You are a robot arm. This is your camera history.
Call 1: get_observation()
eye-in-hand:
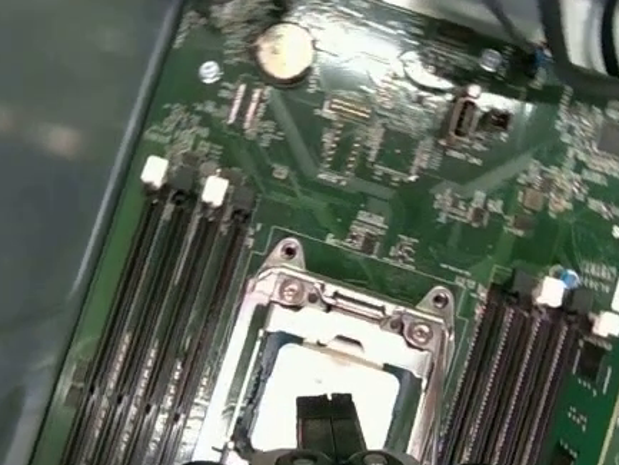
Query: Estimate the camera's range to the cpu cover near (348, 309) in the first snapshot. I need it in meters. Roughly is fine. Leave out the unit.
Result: 0.20
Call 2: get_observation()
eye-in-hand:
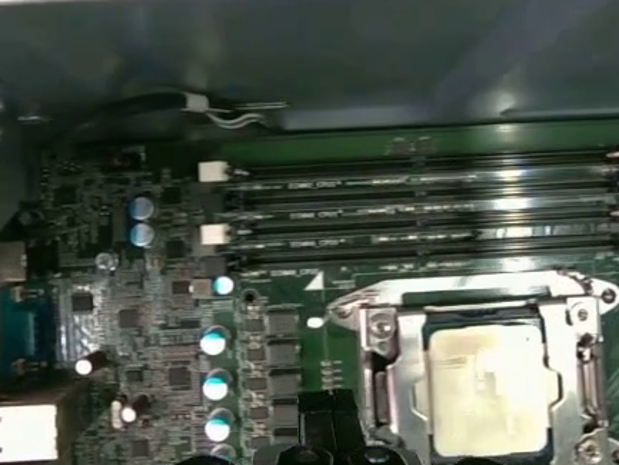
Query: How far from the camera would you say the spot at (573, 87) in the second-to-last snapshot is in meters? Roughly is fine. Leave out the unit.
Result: 0.20
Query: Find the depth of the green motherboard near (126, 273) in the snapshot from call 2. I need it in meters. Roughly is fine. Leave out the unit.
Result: 0.20
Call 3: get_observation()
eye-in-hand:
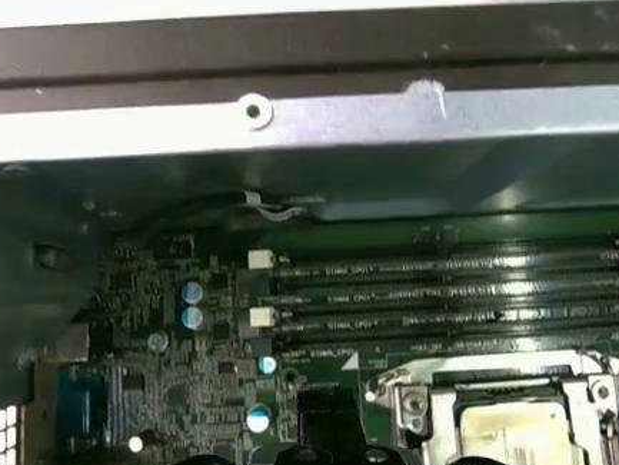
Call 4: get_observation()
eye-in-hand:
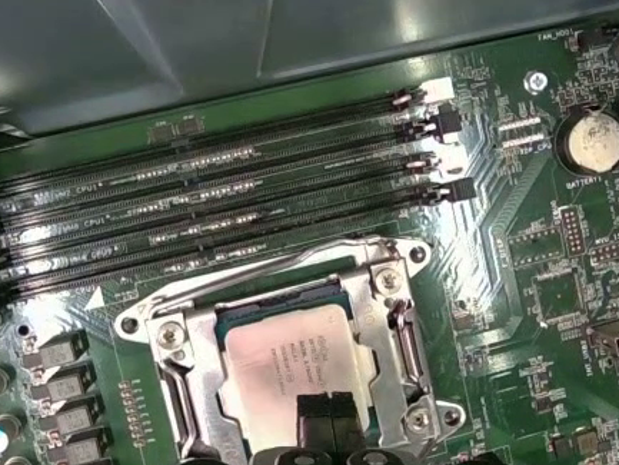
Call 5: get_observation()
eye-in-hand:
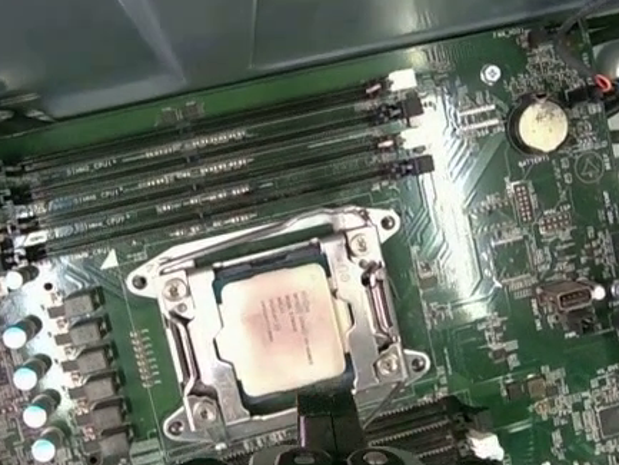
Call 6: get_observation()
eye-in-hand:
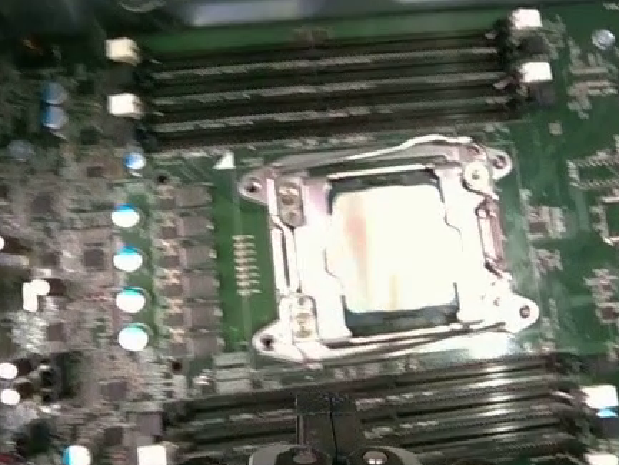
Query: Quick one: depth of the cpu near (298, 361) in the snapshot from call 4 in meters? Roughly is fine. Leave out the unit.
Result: 0.18
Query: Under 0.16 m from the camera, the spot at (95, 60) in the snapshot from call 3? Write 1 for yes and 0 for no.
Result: 1
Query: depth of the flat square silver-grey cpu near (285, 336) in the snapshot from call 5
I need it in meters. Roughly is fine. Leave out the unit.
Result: 0.21
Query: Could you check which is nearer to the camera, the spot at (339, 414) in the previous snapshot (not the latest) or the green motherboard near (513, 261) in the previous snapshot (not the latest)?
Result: spot at (339, 414) in the previous snapshot (not the latest)
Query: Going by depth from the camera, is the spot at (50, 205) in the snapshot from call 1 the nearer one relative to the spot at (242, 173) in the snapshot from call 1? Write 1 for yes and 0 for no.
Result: 1
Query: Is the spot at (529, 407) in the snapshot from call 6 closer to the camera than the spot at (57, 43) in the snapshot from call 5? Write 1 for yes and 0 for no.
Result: 0
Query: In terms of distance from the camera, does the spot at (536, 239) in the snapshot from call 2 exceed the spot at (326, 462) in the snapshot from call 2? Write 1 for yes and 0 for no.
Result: 1
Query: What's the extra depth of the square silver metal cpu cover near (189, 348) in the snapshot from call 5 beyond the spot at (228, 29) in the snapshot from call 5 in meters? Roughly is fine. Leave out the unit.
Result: 0.07
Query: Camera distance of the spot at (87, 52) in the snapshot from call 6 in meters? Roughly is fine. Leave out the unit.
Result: 0.21
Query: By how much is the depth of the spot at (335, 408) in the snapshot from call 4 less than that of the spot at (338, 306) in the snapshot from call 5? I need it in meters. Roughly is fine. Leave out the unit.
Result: 0.06
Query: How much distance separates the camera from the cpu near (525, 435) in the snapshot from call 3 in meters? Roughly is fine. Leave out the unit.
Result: 0.21
